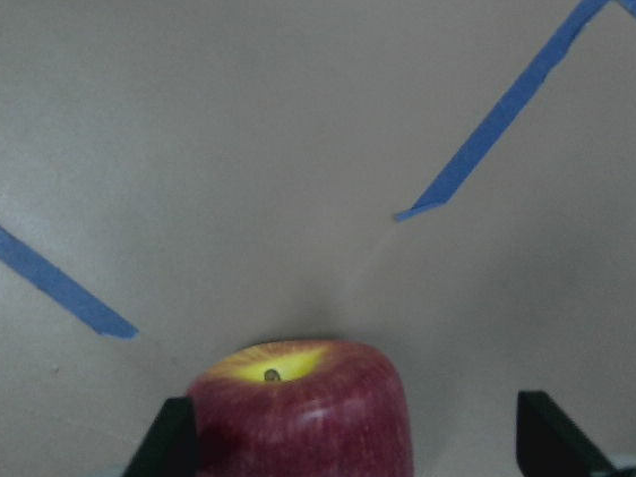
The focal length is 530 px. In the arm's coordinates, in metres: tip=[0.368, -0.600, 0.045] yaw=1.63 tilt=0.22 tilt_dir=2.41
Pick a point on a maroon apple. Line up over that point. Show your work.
Maroon apple: at (295, 414)
Spot straight below the gripper: (353, 406)
Gap right in the image ≈ -0.018 m
Gap up in the image ≈ 0.000 m
Image right, in the arm's axes = (cos(yaw), sin(yaw)) = (cos(1.63), sin(1.63)) = (-0.059, 0.998)
Image up, in the arm's axes = (-sin(yaw), cos(yaw)) = (-0.998, -0.059)
Move = gap right × image right + gap up × image up = -0.018 × (-0.059, 0.998) + 0.000 × (-0.998, -0.059) = (0.001, -0.018) m
Goal = tip + move = (0.368, -0.600) + (0.001, -0.018) = (0.369, -0.618) m
Length of the move = √(0.001² + (-0.018)²) = 0.018 m
Lined up before the move (within 0.02 m)? 0.018 < 0.02, so yes
